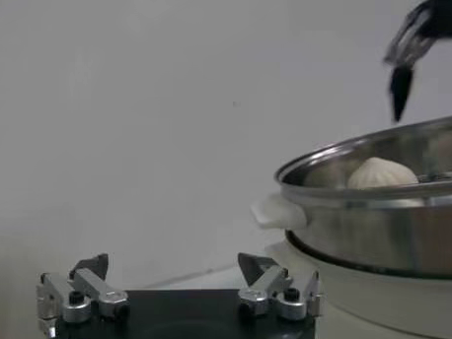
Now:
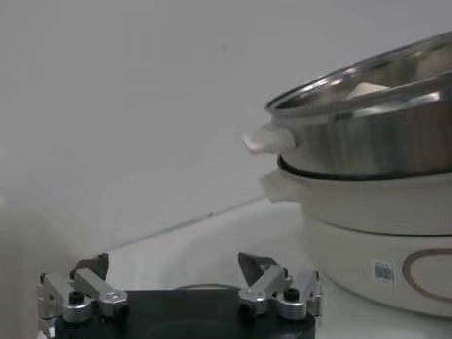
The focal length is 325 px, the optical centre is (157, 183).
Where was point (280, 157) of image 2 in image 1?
[289, 231]
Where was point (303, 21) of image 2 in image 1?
[312, 86]
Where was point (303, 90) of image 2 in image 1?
[313, 157]
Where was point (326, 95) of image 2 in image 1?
[336, 163]
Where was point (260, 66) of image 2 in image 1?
[268, 125]
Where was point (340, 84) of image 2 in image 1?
[351, 154]
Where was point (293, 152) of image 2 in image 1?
[304, 230]
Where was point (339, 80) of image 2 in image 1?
[350, 150]
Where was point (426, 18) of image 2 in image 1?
[432, 92]
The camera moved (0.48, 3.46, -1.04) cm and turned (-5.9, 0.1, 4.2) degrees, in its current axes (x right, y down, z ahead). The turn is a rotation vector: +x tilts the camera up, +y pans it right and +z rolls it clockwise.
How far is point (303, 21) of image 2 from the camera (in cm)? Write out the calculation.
Same point in image 1: (312, 86)
Lens distortion: small
Without the rotation = (312, 86) rotated by (5.9, -0.1, -4.2) degrees = (308, 37)
Shift in y = 37 - 21 = 16 px
Pixels from centre = 37 - 183 = -146 px
Depth = (focal length * move down - pixels from centre * move ahead) / shift = (325 * 3.46 - (-146) * (-1.04)) / 16 = (1124.5 - 151.84) / 16 = 972.66 / 16 = 60.8 cm
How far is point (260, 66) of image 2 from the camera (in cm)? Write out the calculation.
Same point in image 1: (268, 125)
Lens distortion: small
Without the rotation = (268, 125) rotated by (5.9, -0.1, -4.2) degrees = (264, 82)
Shift in y = 82 - 66 = 16 px
Pixels from centre = 82 - 183 = -101 px
Depth = (focal length * move down - pixels from centre * move ahead) / shift = (325 * 3.46 - (-101) * (-1.04)) / 16 = (1124.5 - 105.04) / 16 = 1019.46 / 16 = 63.7 cm
